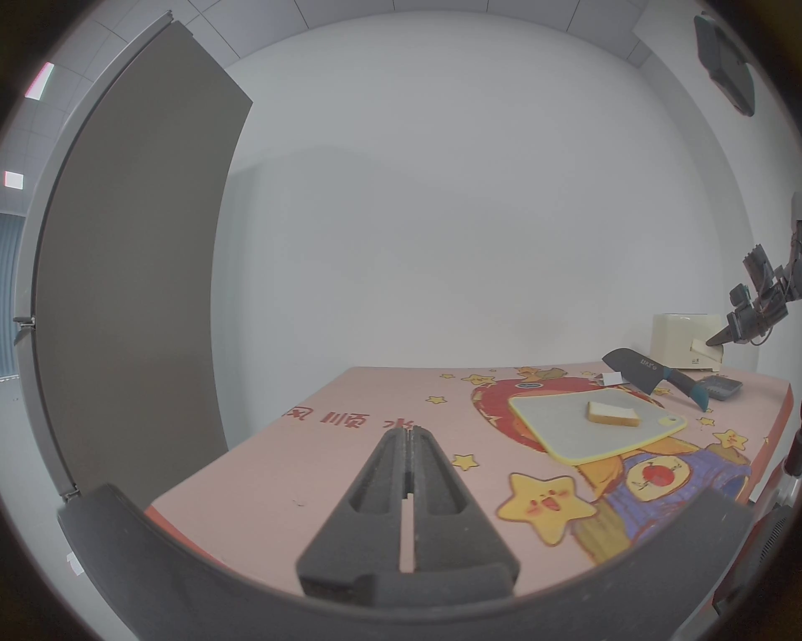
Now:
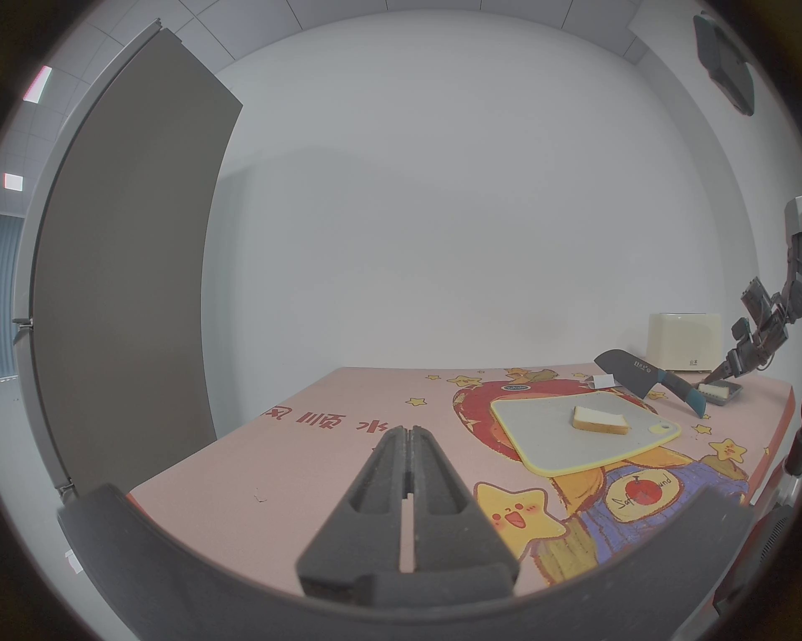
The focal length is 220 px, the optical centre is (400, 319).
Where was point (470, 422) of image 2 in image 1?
[492, 418]
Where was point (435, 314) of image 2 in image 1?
[448, 314]
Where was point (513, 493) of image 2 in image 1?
[544, 481]
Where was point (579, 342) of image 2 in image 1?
[586, 341]
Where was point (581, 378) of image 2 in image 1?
[589, 376]
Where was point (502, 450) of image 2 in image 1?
[527, 443]
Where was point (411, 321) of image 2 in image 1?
[423, 321]
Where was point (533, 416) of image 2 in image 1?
[550, 411]
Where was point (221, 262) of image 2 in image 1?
[229, 261]
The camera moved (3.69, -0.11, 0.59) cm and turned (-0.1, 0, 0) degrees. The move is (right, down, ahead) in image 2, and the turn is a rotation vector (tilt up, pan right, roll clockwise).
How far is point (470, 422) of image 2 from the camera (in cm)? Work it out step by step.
In image 1: (492, 418)
Lens distortion: too large to triangulate
Depth: about 29.6 cm
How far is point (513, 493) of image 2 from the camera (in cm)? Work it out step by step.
In image 1: (544, 481)
Lens distortion: too large to triangulate
Depth: about 15.0 cm
